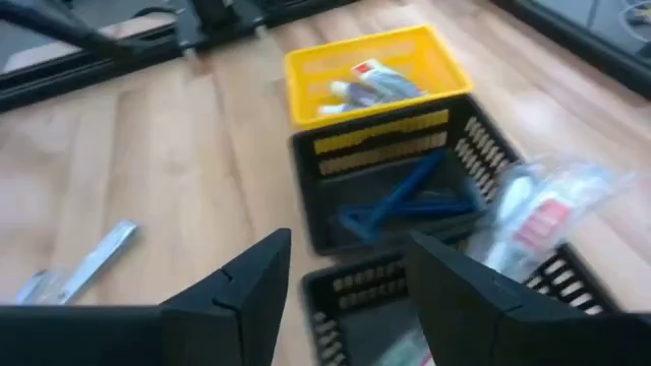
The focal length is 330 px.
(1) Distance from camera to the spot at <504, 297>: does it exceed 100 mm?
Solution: Nope.
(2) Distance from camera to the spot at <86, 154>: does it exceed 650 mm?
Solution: Nope.
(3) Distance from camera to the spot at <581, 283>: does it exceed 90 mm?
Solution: Yep.
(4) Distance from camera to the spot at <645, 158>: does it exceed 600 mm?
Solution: Nope.
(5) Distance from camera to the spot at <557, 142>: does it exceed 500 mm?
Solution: Nope.
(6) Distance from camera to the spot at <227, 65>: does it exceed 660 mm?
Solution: Nope.
